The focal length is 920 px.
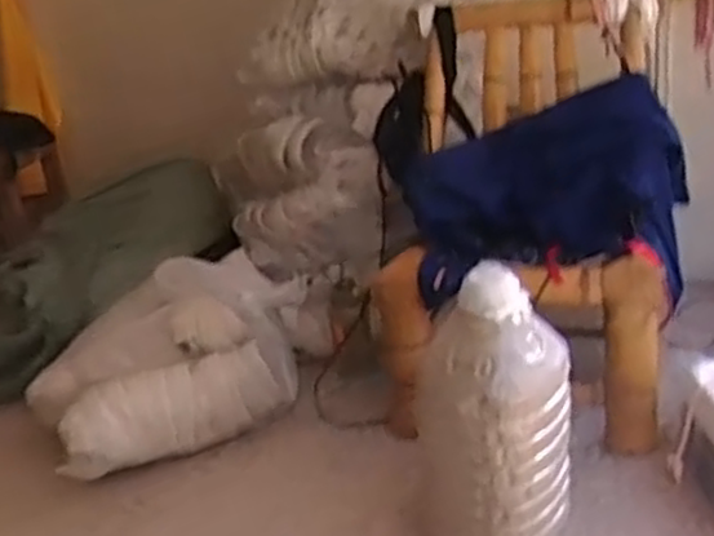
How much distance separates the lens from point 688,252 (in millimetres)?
2004

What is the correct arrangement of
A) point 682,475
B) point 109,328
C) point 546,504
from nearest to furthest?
point 546,504 < point 682,475 < point 109,328

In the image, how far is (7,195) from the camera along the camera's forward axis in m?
2.290

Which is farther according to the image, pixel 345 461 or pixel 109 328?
pixel 109 328

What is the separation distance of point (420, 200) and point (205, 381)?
0.476 metres

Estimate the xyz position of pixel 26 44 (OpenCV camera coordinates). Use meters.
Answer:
(-0.883, -0.596, 2.536)

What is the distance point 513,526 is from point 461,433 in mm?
154

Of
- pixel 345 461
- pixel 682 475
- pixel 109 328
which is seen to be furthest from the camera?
pixel 109 328

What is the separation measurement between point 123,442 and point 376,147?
72.6 cm

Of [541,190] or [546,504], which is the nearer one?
[546,504]

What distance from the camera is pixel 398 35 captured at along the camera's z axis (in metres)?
1.769

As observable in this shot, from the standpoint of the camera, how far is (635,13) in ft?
5.047

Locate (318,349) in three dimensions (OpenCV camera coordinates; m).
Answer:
(-0.075, 0.165, 1.842)

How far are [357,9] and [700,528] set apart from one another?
1110 mm

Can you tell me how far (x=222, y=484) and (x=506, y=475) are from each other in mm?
521

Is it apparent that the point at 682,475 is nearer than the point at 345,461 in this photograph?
Yes

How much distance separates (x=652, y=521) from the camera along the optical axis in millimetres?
1226

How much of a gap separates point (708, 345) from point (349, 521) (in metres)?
0.842

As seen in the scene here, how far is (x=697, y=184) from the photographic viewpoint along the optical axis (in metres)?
1.942

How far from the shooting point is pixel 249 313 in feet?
5.541

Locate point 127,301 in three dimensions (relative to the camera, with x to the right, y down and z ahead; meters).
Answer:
(-0.430, 0.065, 1.755)

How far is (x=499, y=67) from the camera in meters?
1.668

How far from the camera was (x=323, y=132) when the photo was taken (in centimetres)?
183.1
